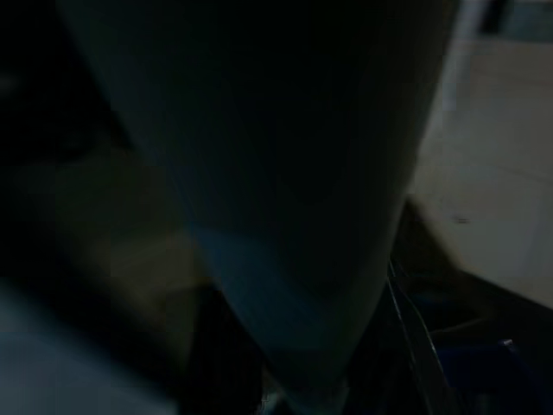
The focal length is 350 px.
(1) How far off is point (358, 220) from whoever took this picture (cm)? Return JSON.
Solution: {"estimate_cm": 5.3}
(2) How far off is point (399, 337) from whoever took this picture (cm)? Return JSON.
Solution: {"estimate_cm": 6.6}
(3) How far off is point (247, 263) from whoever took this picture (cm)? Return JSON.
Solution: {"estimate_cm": 6.1}
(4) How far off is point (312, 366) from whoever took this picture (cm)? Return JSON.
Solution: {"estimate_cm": 6.8}
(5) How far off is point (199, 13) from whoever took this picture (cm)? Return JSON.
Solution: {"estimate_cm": 4.3}
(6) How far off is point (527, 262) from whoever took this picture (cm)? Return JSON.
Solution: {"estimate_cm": 84.5}
